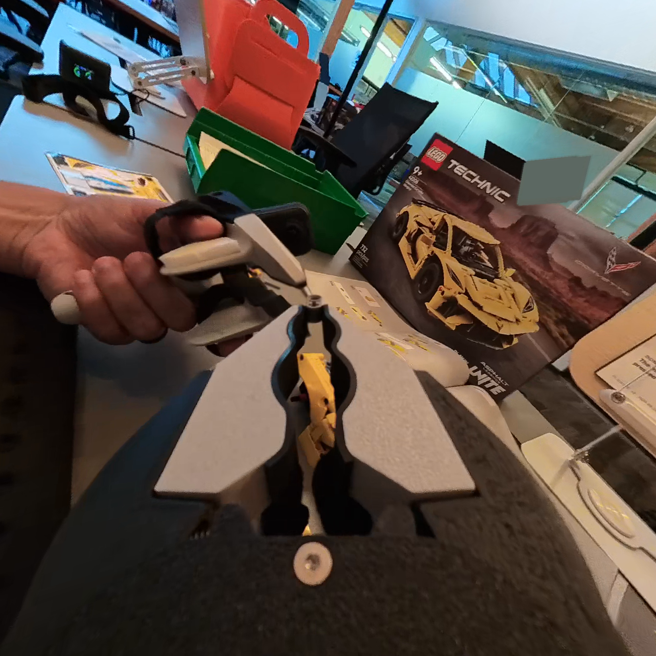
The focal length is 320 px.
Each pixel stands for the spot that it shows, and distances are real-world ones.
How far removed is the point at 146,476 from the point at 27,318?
21.5 cm

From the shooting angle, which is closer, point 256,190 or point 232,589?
point 232,589

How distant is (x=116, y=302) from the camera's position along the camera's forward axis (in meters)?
0.189

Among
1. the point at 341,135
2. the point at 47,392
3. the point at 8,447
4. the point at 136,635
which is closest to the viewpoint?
the point at 136,635

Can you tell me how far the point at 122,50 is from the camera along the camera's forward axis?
111.2 centimetres

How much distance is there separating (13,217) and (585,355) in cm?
56.2

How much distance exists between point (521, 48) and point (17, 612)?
5691mm

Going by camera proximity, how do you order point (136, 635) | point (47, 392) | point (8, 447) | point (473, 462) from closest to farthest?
1. point (136, 635)
2. point (473, 462)
3. point (8, 447)
4. point (47, 392)

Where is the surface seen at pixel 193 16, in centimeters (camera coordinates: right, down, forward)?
(-30.7, -70.5, 75.8)

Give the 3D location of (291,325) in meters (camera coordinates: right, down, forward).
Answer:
(-0.013, 0.000, 0.117)

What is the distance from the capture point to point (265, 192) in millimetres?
509

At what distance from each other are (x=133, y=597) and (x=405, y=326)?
1.755ft

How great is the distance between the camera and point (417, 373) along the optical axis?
92mm

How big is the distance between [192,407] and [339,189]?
0.681 meters

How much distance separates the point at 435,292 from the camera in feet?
1.826

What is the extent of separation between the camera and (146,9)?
2388mm

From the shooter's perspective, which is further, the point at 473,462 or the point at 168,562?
the point at 473,462

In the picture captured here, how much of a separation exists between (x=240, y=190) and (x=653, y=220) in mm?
1544

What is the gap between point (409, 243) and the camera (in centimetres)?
58.8

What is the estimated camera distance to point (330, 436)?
0.238 metres

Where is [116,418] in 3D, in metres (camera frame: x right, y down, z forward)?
(-0.141, 0.061, 0.206)

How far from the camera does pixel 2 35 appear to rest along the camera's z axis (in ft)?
1.892

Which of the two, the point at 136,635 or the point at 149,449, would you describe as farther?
the point at 149,449
